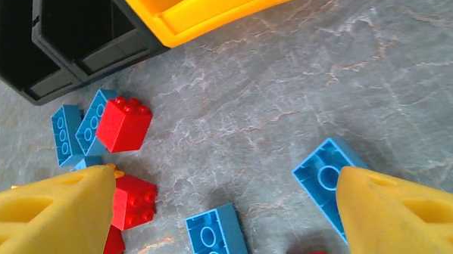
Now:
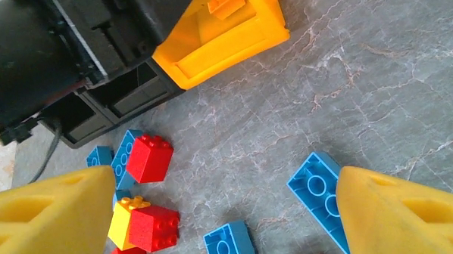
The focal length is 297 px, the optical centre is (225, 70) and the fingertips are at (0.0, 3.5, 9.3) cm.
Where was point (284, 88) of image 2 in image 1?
[293, 54]
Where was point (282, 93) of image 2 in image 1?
[289, 60]
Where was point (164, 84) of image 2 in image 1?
[144, 39]
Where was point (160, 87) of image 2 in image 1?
[139, 42]
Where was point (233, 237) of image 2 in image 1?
[221, 224]
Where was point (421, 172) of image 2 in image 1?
out of view
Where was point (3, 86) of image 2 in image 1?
out of view
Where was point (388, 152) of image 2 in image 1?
[420, 143]
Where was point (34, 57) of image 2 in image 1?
out of view
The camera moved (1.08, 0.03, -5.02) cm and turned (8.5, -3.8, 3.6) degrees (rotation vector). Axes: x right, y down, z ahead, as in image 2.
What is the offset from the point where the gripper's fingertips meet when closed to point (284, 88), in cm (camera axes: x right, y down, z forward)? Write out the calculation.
In image 1: (293, 54)
Lens distortion: small
Corrected for the turn = (293, 54) rotated by (-8.5, 3.8, -3.6) degrees = (314, 93)
Parallax in x = 314 - 284 = 30 px
Pixels from centre = 314 - 225 = 89 px
Depth = (focal length * move right - pixels from centre * move ahead) / parallax = (297 * 1.08 - 89 * (-5.02)) / 30 = (320.76 - (-446.78)) / 30 = 767.54 / 30 = 25.6 cm
Right of the camera = (x - centre x) * depth / focal length = (284 - 225) * 25.6 / 297 = 5.1 cm
Down from the camera = (y - centre y) * depth / focal length = (88 - 70) * 25.6 / 297 = 1.6 cm
Offset = (right, down, depth) - fingertips = (5.1, 1.6, 25.6) - (0.0, 3.5, 9.3) = (5.1, -1.9, 16.3) cm
Would the fingertips close on that exact spot? no
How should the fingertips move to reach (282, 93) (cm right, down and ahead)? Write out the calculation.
In image 1: (289, 60)
Lens distortion: small
Corrected for the turn = (289, 60) rotated by (-8.5, 3.8, -3.6) degrees = (311, 100)
Parallax in x = 311 - 282 = 29 px
Pixels from centre = 311 - 225 = 86 px
Depth = (focal length * move right - pixels from centre * move ahead) / parallax = (297 * 1.08 - 86 * (-5.02)) / 29 = (320.76 - (-431.72)) / 29 = 752.48 / 29 = 25.9 cm
Right of the camera = (x - centre x) * depth / focal length = (282 - 225) * 25.9 / 297 = 5.0 cm
Down from the camera = (y - centre y) * depth / focal length = (93 - 70) * 25.9 / 297 = 2.0 cm
Offset = (right, down, depth) - fingertips = (5.0, 2.0, 25.9) - (0.0, 3.5, 9.3) = (5.0, -1.5, 16.6) cm
Would the fingertips close on that exact spot? no
